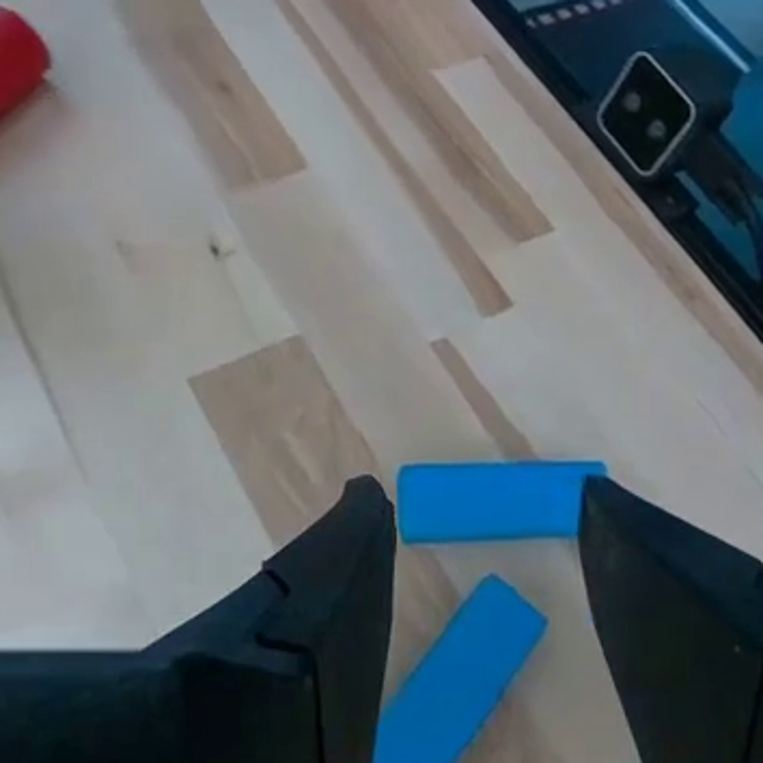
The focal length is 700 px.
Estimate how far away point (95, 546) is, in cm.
22.0
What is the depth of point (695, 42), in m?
1.759
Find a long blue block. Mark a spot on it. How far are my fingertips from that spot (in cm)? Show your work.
Where the fingertips would meet: pixel (485, 517), depth ≈ 11.0 cm
Long blue block: pixel (445, 701), depth ≈ 20.7 cm
Ahead = object depth − fingertip depth = 20.7 − 11.0 = 9.7 cm
Right of the fingertips ≈ -0.3 cm
Down from the fingertips ≈ 7.2 cm
Straight-line distance = √(ahead² + right² + down²) = √(9.7² + (-0.3)² + 7.2²) = 12.1 cm
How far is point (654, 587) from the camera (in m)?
0.079
